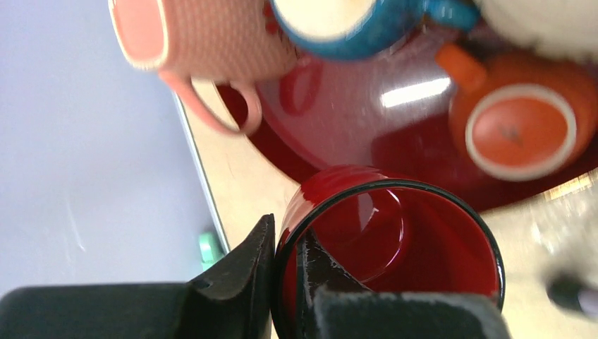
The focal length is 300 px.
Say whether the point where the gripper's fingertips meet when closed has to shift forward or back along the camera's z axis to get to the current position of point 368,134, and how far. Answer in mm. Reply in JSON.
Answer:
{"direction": "forward", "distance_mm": 72}

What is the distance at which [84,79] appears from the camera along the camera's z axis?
30.5cm

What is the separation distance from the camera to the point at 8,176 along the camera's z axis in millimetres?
257

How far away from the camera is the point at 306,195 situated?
14.6 centimetres

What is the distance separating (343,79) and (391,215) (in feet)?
0.340

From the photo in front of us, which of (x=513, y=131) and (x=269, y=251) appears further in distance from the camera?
(x=513, y=131)

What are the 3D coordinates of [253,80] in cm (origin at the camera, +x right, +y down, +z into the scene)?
(-3.6, -6.6, 21.6)

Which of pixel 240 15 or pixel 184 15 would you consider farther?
pixel 240 15

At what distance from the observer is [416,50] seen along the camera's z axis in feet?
0.605

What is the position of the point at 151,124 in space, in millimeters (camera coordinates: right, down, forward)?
(-181, -56, 358)

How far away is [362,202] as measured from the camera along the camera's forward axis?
168 millimetres

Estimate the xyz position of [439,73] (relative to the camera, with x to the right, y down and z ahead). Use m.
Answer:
(0.082, -0.059, 0.182)

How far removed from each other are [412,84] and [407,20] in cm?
5.8

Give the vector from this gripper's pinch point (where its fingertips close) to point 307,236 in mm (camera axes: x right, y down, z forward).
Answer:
(9, -1, -38)

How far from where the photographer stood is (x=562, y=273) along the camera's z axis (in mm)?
185

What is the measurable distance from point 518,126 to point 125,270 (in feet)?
1.227

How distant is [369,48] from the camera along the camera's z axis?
14.9cm

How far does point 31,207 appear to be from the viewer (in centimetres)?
26.8

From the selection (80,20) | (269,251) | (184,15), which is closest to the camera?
(269,251)

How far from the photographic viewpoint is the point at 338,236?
167 mm

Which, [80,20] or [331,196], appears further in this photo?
[80,20]

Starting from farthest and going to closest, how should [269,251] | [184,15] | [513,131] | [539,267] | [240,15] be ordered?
[539,267], [240,15], [184,15], [513,131], [269,251]

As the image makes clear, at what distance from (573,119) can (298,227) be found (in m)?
0.112

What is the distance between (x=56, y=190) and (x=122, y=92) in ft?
0.396

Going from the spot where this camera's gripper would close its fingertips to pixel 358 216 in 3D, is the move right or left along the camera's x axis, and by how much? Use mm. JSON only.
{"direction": "right", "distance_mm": 38}

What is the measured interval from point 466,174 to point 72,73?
1.189ft

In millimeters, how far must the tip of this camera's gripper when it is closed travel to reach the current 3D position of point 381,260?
60
